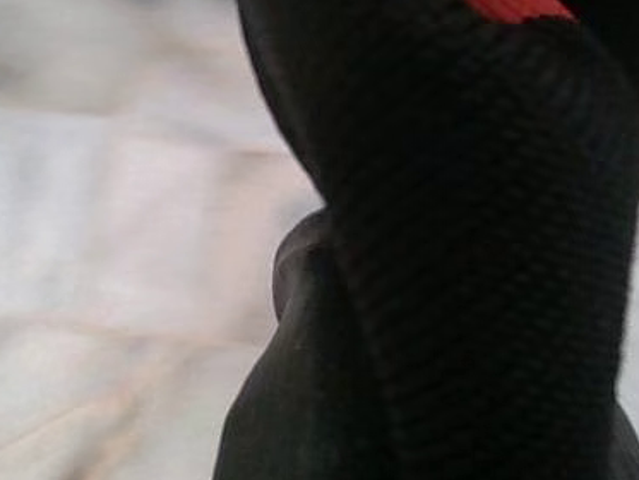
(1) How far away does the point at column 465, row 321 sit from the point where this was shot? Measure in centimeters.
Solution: Roughly 6.1cm.
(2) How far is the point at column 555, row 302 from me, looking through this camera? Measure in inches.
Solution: 2.4in, roughly.
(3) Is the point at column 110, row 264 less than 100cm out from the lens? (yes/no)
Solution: Yes
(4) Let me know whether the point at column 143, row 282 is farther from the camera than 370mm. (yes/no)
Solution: Yes
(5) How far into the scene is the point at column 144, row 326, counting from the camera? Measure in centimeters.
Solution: About 77.1cm from the camera.
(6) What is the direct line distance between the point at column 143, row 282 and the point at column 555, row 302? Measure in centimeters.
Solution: That's roughly 76.5cm.
